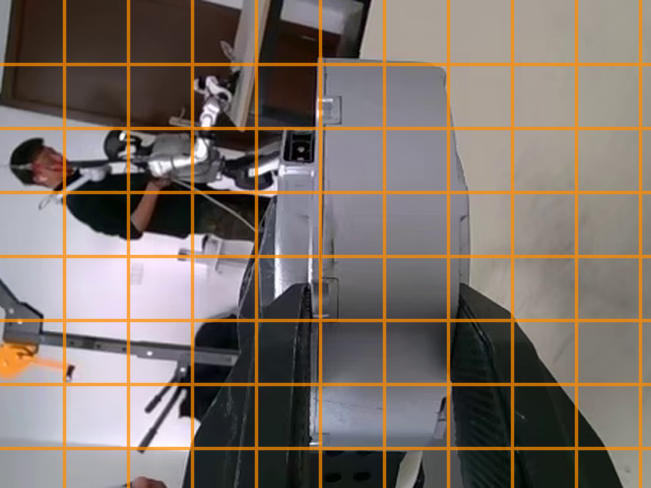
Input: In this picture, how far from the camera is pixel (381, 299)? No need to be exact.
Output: About 3 inches.
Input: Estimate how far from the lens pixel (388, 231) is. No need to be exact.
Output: I'd say 3 inches.
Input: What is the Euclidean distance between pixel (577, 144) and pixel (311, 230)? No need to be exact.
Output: Roughly 8 inches in a straight line.
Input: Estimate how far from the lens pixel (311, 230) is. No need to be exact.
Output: Estimated at 4 inches.
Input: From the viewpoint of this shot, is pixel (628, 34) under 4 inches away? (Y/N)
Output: N
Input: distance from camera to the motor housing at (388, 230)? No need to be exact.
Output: Around 4 inches.
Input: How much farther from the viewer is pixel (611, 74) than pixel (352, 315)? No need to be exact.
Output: It's 6 inches deeper.
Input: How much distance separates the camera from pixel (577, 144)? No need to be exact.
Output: It's roughly 10 inches from the lens.
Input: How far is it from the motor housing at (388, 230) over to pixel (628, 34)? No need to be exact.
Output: 8 inches
